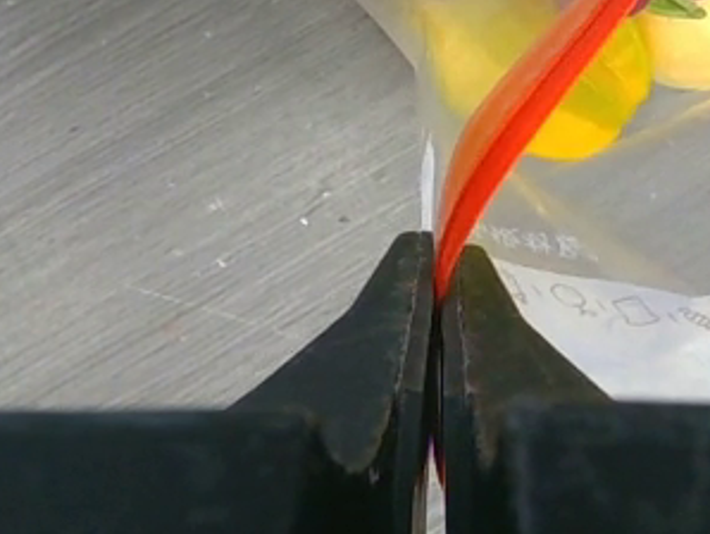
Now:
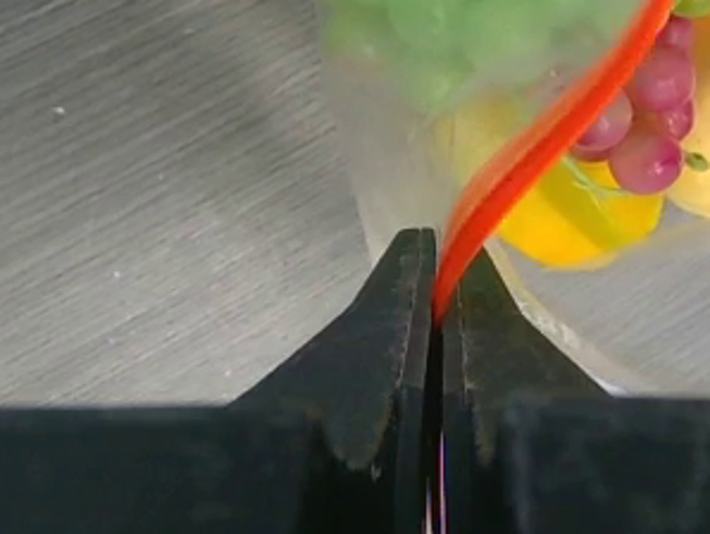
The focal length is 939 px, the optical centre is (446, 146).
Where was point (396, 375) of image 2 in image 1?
on the gripper
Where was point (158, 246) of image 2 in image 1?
[242, 10]
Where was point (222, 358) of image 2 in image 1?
[303, 113]
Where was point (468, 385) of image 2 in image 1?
on the gripper
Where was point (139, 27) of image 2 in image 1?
out of view
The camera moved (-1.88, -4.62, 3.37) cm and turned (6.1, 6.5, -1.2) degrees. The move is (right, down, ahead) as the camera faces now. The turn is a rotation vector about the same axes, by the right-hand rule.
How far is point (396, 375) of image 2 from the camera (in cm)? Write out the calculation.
Match in image 1: it moves with the camera, so can't triangulate
Depth by eye ≈ 8.9 cm
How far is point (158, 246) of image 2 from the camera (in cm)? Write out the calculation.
Match in image 1: (242, 10)
Lens distortion: small
Corrected for the turn = (242, 10) rotated by (-6.1, -6.5, 1.2) degrees = (132, 103)
Shift in y = 103 − 246 = -143 px
Pixels from centre = 103 − 146 = -43 px
Depth = (focal length × move down − pixels from centre × move ahead) / shift = (939 × (-4.62) − (-43) × 3.37) / (-143) = (-4338.18 − (-144.91)) / (-143) = -4193.27 / (-143) = 29.3 cm
